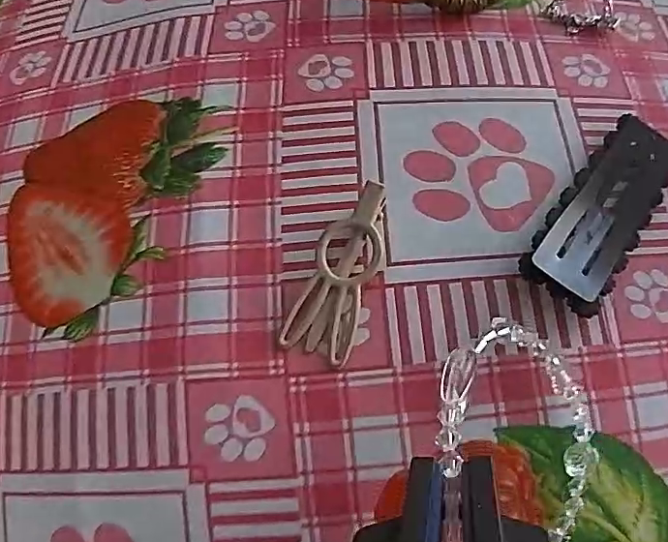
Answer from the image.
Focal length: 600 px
### Depth reading at the table at column 274, row 141? (in centimetres) No need to be exact. Use a full sentence.
Measured from the camera, the table at column 274, row 141 is 20 cm away.

### Depth reading at point column 23, row 442? (in centimetres) No need to be exact. Use a full sentence.
From the look of it, point column 23, row 442 is 16 cm from the camera.

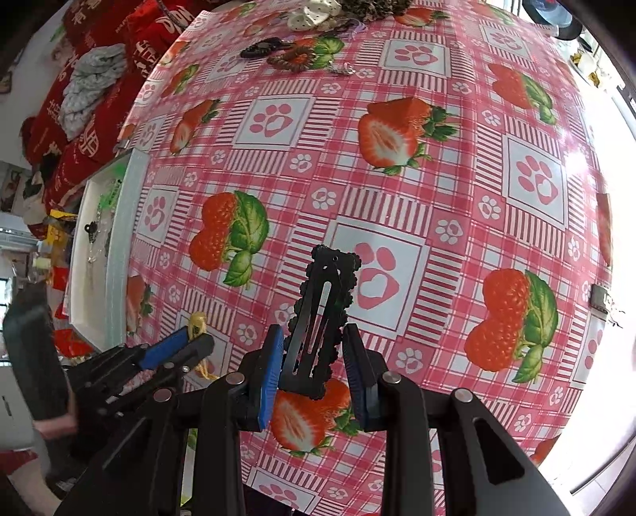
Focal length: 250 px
### Depth reading at the ornament at column 198, row 322? (in centimetres) No need to be exact. Use a full sentence.
Measured from the camera, the ornament at column 198, row 322 is 19 cm away.

### Depth reading at point column 159, row 376? (in centimetres) No need to be exact. Use a full sentence.
From the look of it, point column 159, row 376 is 13 cm from the camera.

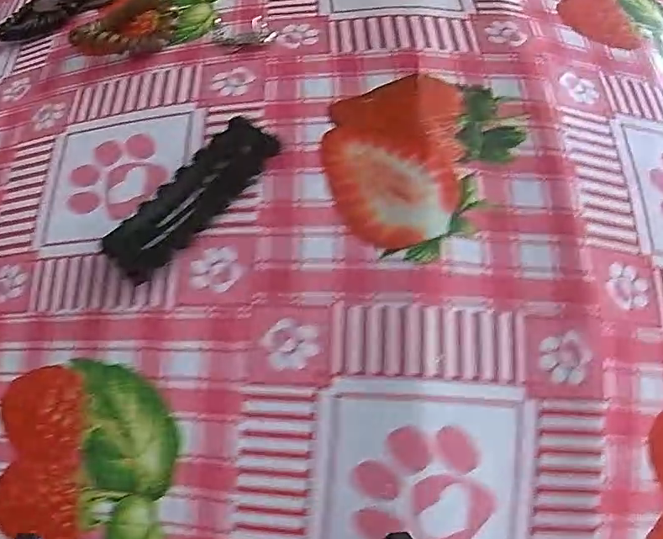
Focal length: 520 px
### Depth reading at the strawberry tablecloth at column 392, row 337? (in centimetres) No need to be exact. Use a full sentence.
Measured from the camera, the strawberry tablecloth at column 392, row 337 is 17 cm away.

### Depth reading at the black hair clip at column 190, row 198? (in centimetres) No need to be exact. Use a full sentence.
From the look of it, the black hair clip at column 190, row 198 is 19 cm from the camera.

